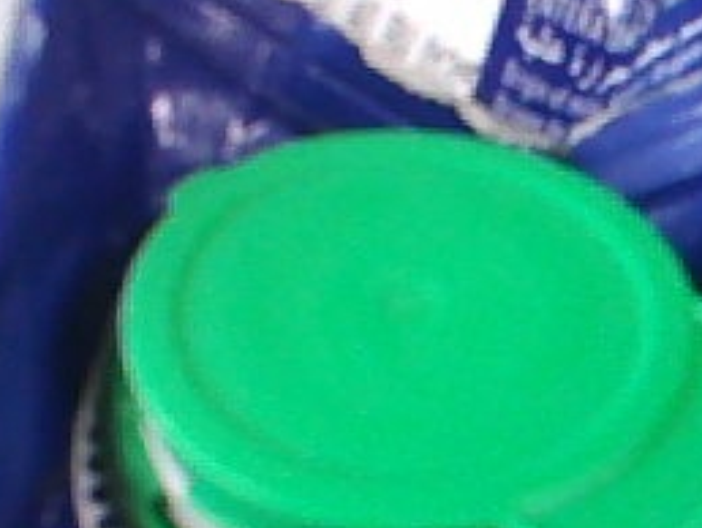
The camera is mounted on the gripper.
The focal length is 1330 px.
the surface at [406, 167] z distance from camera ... 7.3 centimeters
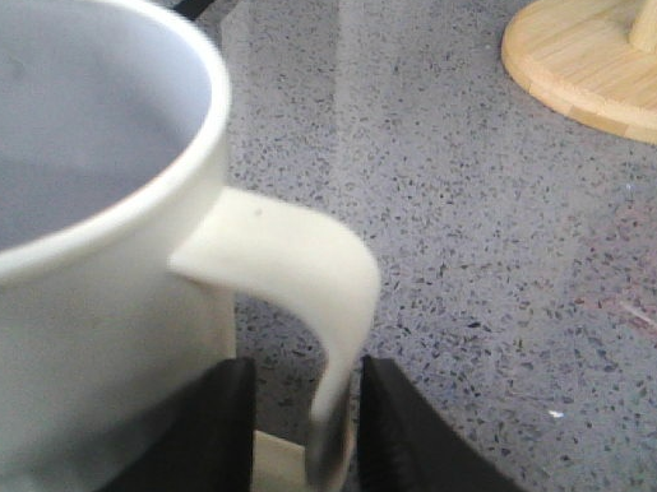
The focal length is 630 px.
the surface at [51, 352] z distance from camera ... 7.7 centimeters
